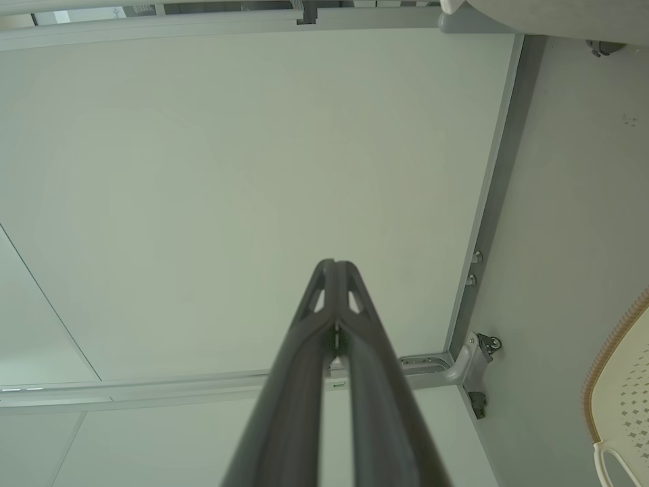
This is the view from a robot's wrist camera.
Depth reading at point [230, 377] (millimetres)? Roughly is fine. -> 1057
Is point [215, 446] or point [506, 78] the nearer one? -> point [506, 78]
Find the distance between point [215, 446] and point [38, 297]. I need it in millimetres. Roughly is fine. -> 630
